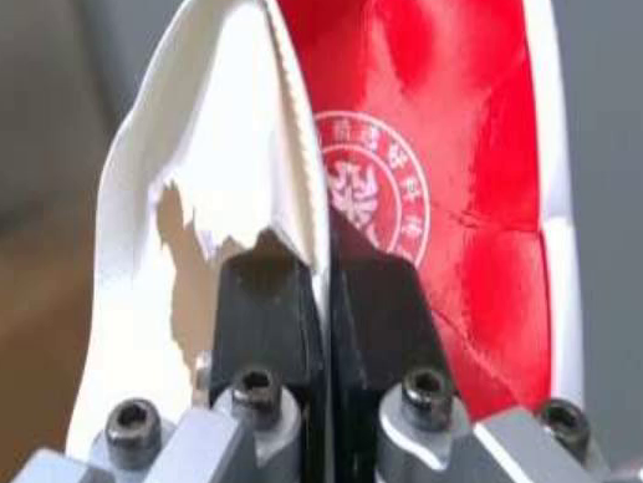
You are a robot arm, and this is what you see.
Question: Find the depth of the red-and-white wrapper at 425,167. Measure in inches. Leave out the unit.
Answer: 6.3

Question: What's nearer the camera in this picture, pixel 314,249 or pixel 444,159?
Answer: pixel 314,249

Question: From the camera's point of view, which is nearer: pixel 424,91 or pixel 632,16?
Answer: pixel 424,91

Question: Seen from the camera, which is farther off, pixel 365,142 or pixel 608,173?
Answer: pixel 608,173

Question: Distance, the red-and-white wrapper at 425,167 to pixel 424,91? Measure in inches. Leave out the unit.
Answer: 0.6

Question: How far does pixel 444,159 sit from pixel 608,173? Measure in inches. Leave out the unit.
Answer: 17.0

